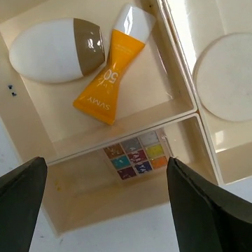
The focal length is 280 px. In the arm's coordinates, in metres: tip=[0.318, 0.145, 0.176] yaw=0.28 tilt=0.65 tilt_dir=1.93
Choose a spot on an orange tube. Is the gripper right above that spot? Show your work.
Orange tube: pixel (107, 85)
Spot straight below the gripper: (121, 115)
Offset right in the image ≈ -0.013 m
Offset up in the image ≈ 0.035 m
Image right, in the arm's axes = (cos(yaw), sin(yaw)) = (cos(0.28), sin(0.28)) = (0.961, 0.276)
Image up, in the arm's axes = (-sin(yaw), cos(yaw)) = (-0.276, 0.961)
Move = offset right × image right + offset up × image up = -0.013 × (0.961, 0.276) + 0.035 × (-0.276, 0.961) = (-0.022, 0.030) m
Goal = tip + move = (0.318, 0.145) + (-0.022, 0.030) = (0.296, 0.175) m
Distance to move = √((-0.022)² + 0.030²) = 0.037 m
Lined up (within 0.02 m)? 0.037 ≥ 0.02, so no
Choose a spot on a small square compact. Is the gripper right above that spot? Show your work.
Small square compact: pixel (137, 154)
Spot straight below the gripper: (121, 115)
Offset right in the image ≈ 0.017 m
Offset up in the image ≈ -0.037 m
Image right, in the arm's axes = (cos(yaw), sin(yaw)) = (cos(0.28), sin(0.28)) = (0.961, 0.276)
Image up, in the arm's axes = (-sin(yaw), cos(yaw)) = (-0.276, 0.961)
Move = offset right × image right + offset up × image up = 0.017 × (0.961, 0.276) + (-0.037) × (-0.276, 0.961) = (0.027, -0.031) m
Goal = tip + move = (0.318, 0.145) + (0.027, -0.031) = (0.345, 0.114) m
Distance to move = √(0.027² + (-0.031)²) = 0.041 m
Lined up (within 0.02 m)? 0.041 ≥ 0.02, so no
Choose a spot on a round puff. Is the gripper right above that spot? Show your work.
Round puff: pixel (238, 76)
Spot straight below the gripper: (121, 115)
Offset right in the image ≈ 0.118 m
Offset up in the image ≈ 0.044 m
Image right, in the arm's axes = (cos(yaw), sin(yaw)) = (cos(0.28), sin(0.28)) = (0.961, 0.276)
Image up, in the arm's axes = (-sin(yaw), cos(yaw)) = (-0.276, 0.961)
Move = offset right × image right + offset up × image up = 0.118 × (0.961, 0.276) + 0.044 × (-0.276, 0.961) = (0.101, 0.075) m
Goal = tip + move = (0.318, 0.145) + (0.101, 0.075) = (0.419, 0.220) m
Distance to move = √(0.101² + 0.075²) = 0.126 m
Lined up (within 0.02 m)? 0.126 ≥ 0.02, so no
